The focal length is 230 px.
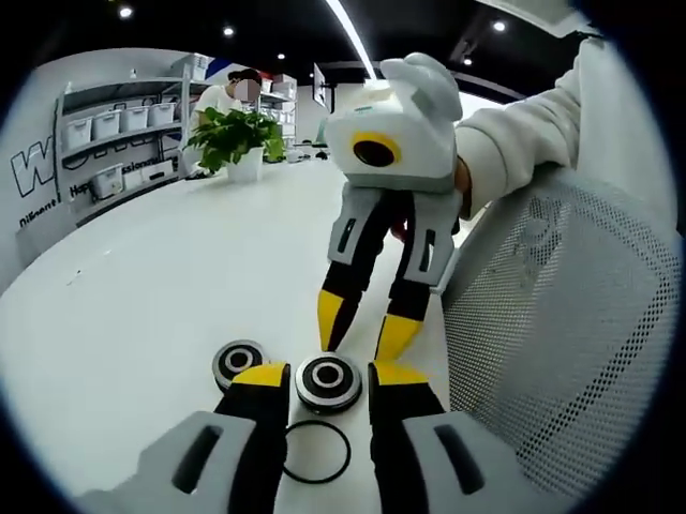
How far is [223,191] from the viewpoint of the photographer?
631 millimetres

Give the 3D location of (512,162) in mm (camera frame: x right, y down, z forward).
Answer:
(177, -100, 162)

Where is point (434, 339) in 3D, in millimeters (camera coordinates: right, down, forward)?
(84, 68, 176)

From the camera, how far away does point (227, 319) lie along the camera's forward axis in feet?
0.618

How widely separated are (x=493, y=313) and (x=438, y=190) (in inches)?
5.10

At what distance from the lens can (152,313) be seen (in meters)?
0.179

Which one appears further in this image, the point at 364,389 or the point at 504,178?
the point at 504,178

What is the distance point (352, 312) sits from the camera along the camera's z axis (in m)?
0.164

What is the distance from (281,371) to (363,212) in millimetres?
117

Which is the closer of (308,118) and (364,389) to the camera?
(364,389)

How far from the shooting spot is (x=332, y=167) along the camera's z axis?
3.483 feet

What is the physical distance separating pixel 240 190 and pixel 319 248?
465 mm

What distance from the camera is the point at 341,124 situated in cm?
10.1

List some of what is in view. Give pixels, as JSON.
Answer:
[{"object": "loose black rubber ring", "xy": [316, 450]}]

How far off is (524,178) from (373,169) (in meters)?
0.187

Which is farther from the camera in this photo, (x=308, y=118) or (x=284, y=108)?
(x=308, y=118)

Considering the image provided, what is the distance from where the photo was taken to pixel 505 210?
20.2 cm

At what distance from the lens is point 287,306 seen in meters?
0.210
